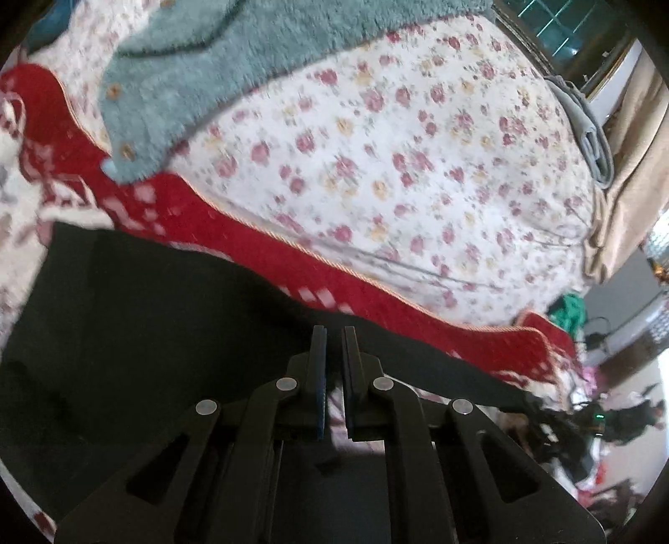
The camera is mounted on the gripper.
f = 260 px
What distance is the spot at <242, 411> from the camera at? [m]
Answer: Looks like 0.067 metres.
From the camera's viewpoint, is the spot at <508, 262> closer in than the spot at <302, 257>?
Answer: No
From this vantage point, how far off is the spot at <370, 111>? [m]
Answer: Roughly 0.304 metres from the viewpoint.
How far into the scene is the spot at <452, 340>, counting from the camera? [m]
Answer: 0.418 metres from the camera.
the camera and the spot at <182, 183> more than 0.12 metres apart?
Answer: Yes
What's the straight distance from the spot at <508, 262> over to the spot at <452, 340>? [m]
Answer: Just about 0.198 metres.
Between the spot at <452, 416> and the spot at <302, 257>, what's the distance? [m]
Answer: ~0.302 metres
Depth of the spot at <452, 416> from the viewer? [m]
Answer: Approximately 0.061 metres.
